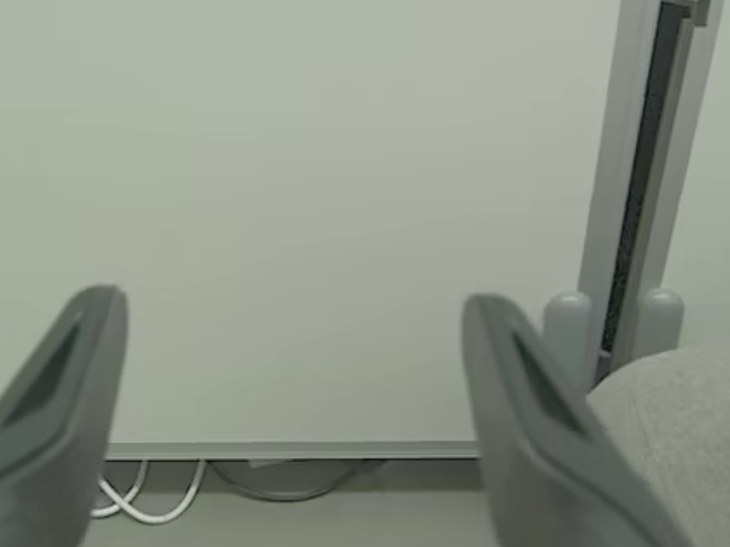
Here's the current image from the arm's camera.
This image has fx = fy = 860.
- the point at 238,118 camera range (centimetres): 64.7
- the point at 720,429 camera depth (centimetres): 40.6
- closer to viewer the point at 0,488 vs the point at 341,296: point at 0,488
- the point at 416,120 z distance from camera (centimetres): 65.6
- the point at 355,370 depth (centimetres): 76.0
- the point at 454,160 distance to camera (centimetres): 67.4
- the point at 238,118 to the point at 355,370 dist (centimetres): 25.1
